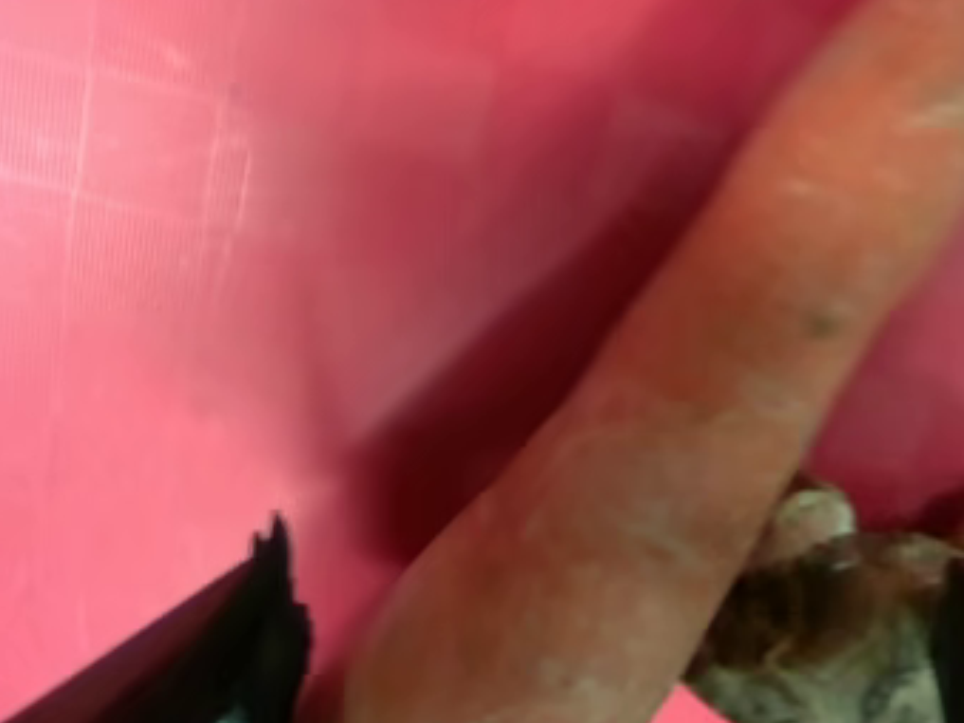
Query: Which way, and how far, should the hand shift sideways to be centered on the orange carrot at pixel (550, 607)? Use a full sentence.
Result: The left-right offset of the orange carrot at pixel (550, 607) with respect to the end effector is 0.5 centimeters left.
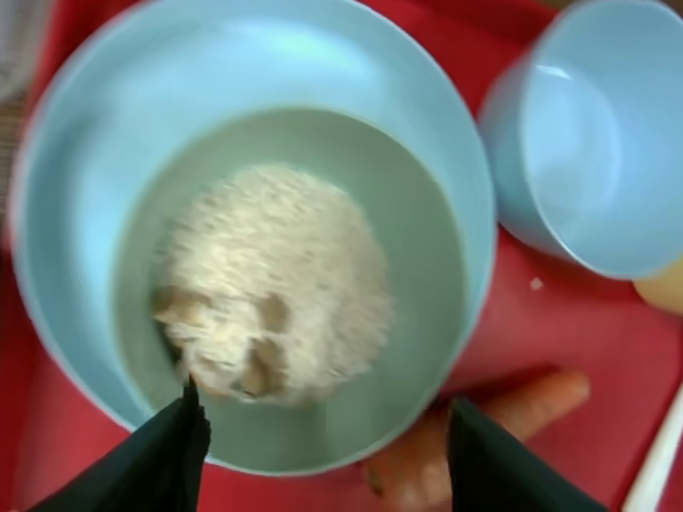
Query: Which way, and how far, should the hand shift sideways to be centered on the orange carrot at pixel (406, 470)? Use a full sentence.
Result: The left-right offset of the orange carrot at pixel (406, 470) with respect to the end effector is 3.3 centimeters right.
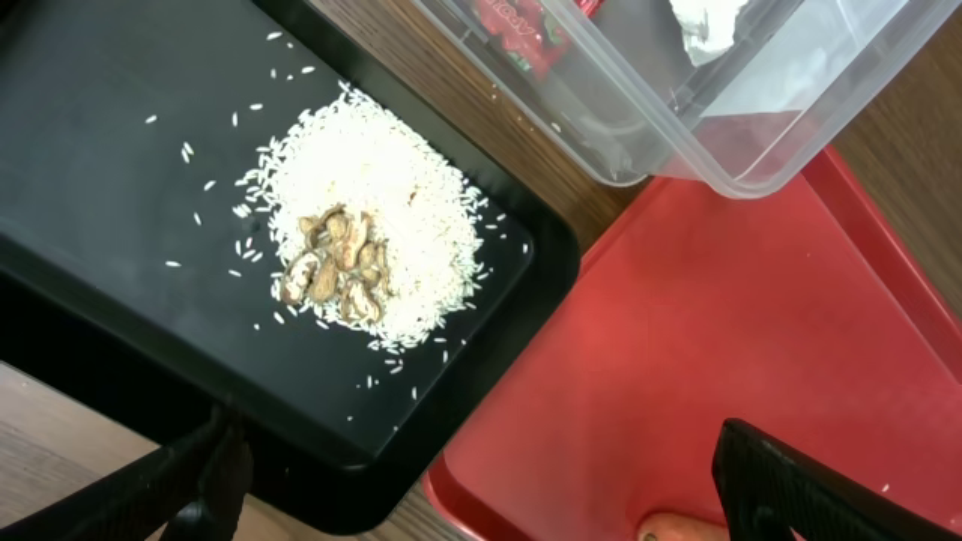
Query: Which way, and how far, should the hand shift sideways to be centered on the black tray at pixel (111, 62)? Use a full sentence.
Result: The left-right offset of the black tray at pixel (111, 62) with respect to the end effector is 16.2 centimeters left.
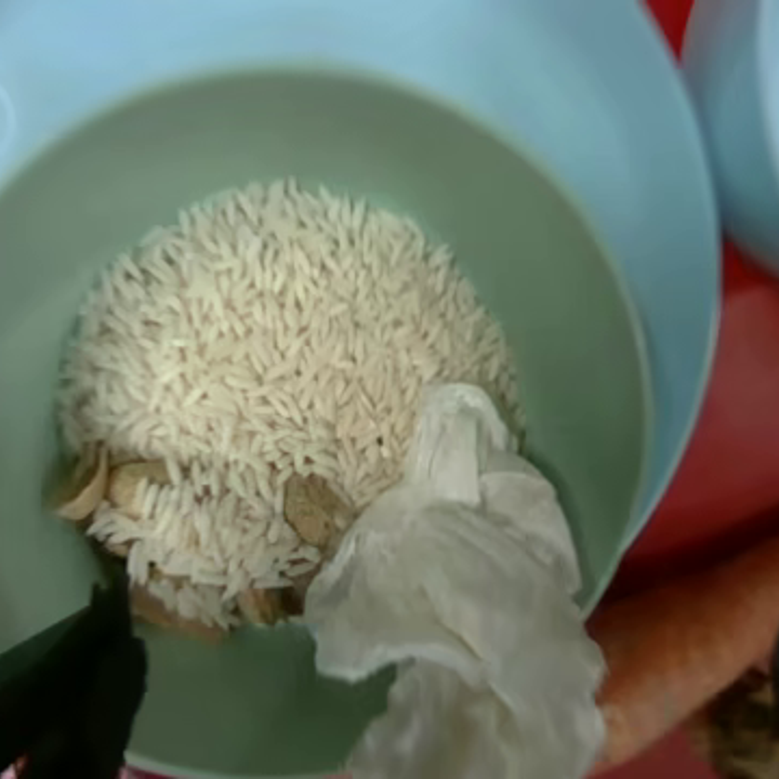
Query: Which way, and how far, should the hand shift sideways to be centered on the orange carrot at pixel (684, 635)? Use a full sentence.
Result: The left-right offset of the orange carrot at pixel (684, 635) with respect to the end effector is 5.6 centimeters right.
